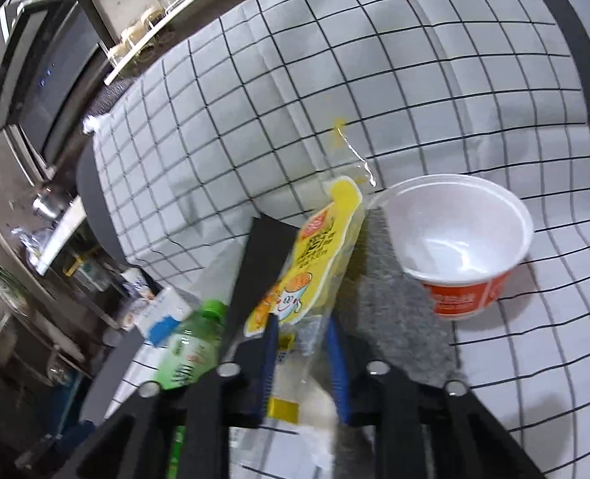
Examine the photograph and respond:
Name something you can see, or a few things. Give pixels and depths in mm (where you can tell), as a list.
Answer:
- empty red-and-white noodle cup [461, 243]: 215 mm
- yellow snack wrapper [322, 260]

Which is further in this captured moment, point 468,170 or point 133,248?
point 133,248

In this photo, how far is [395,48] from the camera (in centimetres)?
17.8

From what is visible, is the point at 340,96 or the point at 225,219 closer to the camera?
the point at 340,96

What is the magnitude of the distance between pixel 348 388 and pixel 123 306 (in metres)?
1.72

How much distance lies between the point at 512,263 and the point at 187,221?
33.5 cm

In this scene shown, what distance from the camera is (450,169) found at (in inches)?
8.58

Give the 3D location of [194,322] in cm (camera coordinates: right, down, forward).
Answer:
(-9.9, 7.9, 23.2)

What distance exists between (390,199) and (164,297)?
0.822ft

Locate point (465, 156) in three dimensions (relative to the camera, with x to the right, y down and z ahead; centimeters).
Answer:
(16.4, -8.4, 20.5)

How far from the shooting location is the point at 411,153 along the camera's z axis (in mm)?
225

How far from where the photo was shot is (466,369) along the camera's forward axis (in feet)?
0.46

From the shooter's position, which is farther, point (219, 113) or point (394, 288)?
point (219, 113)

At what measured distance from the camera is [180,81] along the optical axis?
0.789ft

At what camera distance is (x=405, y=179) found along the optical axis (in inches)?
9.46

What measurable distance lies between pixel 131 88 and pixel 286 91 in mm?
257

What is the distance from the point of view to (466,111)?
183 mm

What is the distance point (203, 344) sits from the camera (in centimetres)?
20.8
